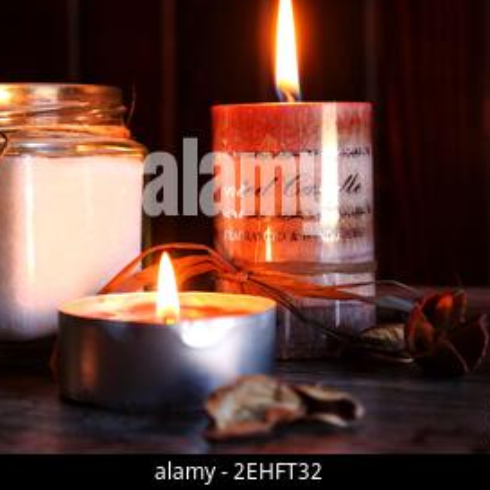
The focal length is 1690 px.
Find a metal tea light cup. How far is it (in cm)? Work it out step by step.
Location: (160, 352)
Endpoints: (58, 363), (273, 340)
Size in pixels = √((273 - 58)² + (363 - 340)²) = 216 px
Physical size ≈ 4.2 cm
Depth = focal length · physical size / size in pixels = 1690 · 4.2 / 216 = 32.9 cm
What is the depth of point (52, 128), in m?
0.370
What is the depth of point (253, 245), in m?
0.378
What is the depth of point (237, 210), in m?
0.380
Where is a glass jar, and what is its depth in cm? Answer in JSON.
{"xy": [0, 214], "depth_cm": 36.8}
